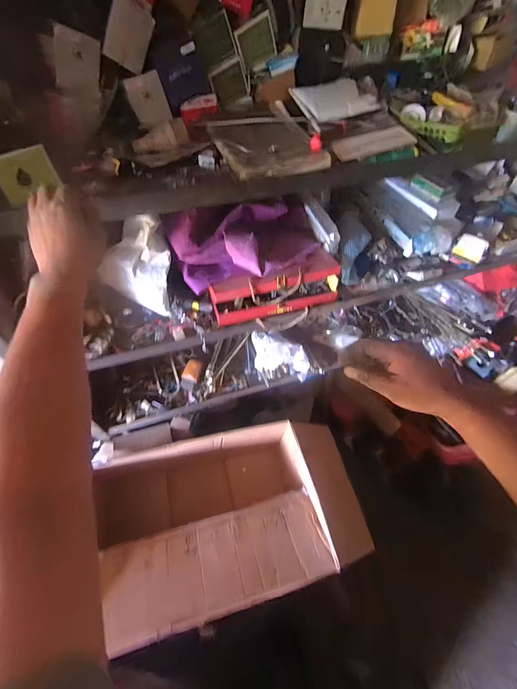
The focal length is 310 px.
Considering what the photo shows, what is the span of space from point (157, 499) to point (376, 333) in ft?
3.597

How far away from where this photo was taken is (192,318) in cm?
86.7

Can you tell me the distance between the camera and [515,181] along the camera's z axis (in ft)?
3.955

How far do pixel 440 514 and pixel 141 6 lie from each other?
195.4 cm

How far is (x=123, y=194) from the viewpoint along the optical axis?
554mm

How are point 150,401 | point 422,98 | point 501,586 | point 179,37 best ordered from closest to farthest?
point 179,37 → point 422,98 → point 150,401 → point 501,586

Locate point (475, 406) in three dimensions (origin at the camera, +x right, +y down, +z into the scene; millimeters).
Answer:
(976, 280, 1388)

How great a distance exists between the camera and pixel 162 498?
1.095 meters

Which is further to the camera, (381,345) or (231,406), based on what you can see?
(231,406)

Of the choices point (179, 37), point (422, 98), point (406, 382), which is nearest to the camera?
point (406, 382)

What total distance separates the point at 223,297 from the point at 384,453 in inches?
44.69

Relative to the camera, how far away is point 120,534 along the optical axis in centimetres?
102.0

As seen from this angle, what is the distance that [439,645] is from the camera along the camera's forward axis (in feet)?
4.337

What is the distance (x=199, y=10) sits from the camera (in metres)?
0.617

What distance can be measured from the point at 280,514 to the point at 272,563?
0.127 metres

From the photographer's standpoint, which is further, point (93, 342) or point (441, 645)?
point (441, 645)

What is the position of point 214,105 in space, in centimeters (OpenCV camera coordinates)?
(-10.2, -55.1, 71.4)

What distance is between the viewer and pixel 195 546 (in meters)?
0.857

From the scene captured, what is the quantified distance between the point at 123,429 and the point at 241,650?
80.9cm

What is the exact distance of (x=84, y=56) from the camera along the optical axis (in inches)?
22.90

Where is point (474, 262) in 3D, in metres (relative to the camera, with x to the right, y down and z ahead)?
(0.736, -0.281, 1.055)

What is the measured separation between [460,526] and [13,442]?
173.3cm

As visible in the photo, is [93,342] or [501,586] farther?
[501,586]
